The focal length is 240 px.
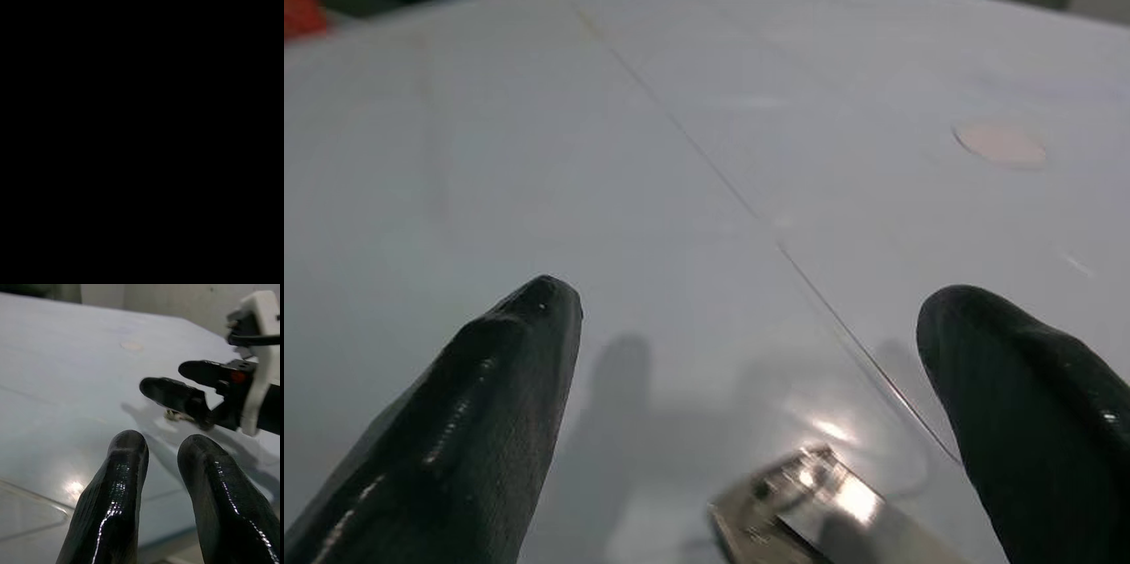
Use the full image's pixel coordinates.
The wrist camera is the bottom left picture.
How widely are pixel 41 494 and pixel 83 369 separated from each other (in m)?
0.232

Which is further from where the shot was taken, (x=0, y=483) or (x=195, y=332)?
(x=195, y=332)

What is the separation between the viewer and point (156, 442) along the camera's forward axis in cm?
24.8

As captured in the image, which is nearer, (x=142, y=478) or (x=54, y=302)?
(x=142, y=478)

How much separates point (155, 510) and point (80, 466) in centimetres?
7.4

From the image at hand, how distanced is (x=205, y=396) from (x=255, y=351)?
0.208 feet

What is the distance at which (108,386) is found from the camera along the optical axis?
33.5cm

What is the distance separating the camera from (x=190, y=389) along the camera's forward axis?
0.780ft

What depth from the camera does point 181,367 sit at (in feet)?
0.856

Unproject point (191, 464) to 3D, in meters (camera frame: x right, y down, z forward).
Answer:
(0.020, 0.015, 0.089)

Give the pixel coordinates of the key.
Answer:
[176, 415]

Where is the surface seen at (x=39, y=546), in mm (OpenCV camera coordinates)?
(-62, 75, 146)

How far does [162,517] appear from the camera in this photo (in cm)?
17.7

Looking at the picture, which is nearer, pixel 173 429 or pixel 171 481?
pixel 171 481

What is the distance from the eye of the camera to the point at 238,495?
0.062 meters

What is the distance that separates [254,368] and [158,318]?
71.3 centimetres

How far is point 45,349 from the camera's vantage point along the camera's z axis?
1.339 ft

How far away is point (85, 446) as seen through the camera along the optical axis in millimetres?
226
